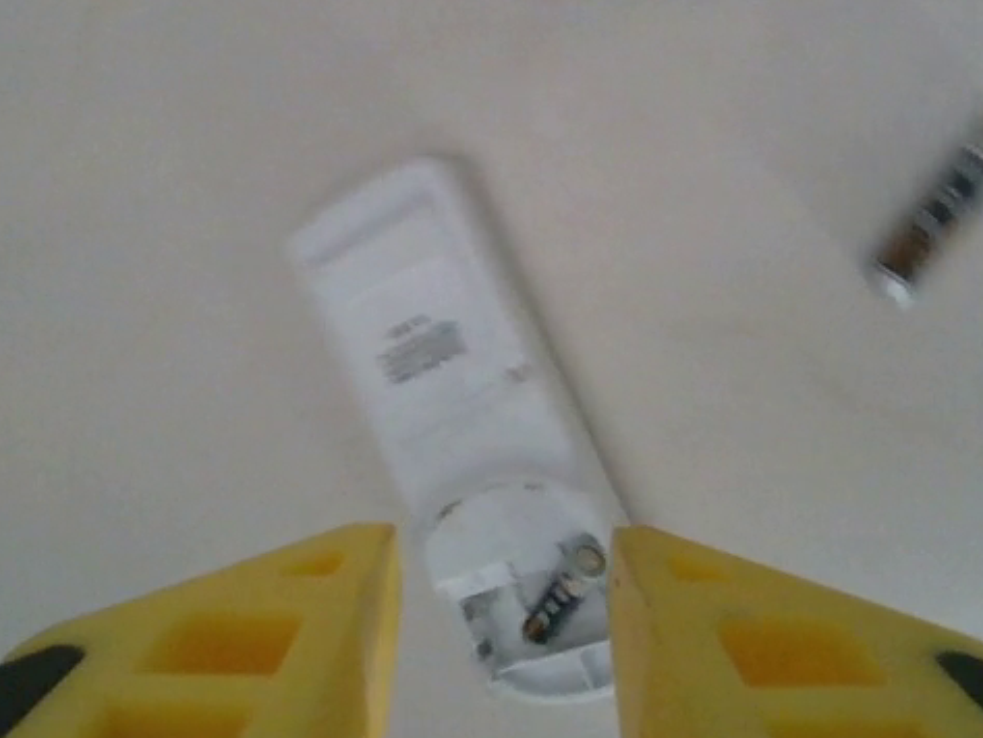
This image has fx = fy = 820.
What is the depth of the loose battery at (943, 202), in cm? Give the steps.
Actual span ≈ 1.1 cm
Edges: (925, 187), (967, 221)
Span in pixels = √((967 − 925)² + (221 − 187)²) = 54 px
Distance = focal length × actual span ÷ span in pixels = 820 × 1.1 ÷ 54 = 16.7 cm
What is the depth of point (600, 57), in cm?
20.4
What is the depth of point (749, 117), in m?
0.191
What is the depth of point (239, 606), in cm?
7.1
